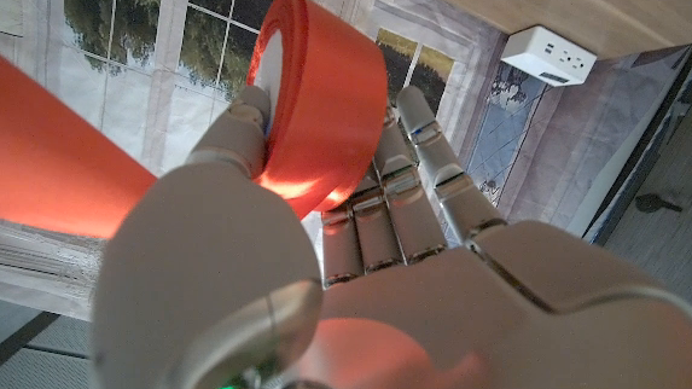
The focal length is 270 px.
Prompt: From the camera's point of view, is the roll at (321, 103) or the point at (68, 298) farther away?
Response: I think the point at (68, 298).

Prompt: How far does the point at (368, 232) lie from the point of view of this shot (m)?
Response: Around 0.114 m.

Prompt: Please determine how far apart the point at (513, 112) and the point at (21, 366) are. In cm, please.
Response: Looks like 192.1 cm.

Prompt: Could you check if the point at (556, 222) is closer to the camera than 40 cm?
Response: no

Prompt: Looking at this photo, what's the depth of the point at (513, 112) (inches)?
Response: 24.3 in, roughly.

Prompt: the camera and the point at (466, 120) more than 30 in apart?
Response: no

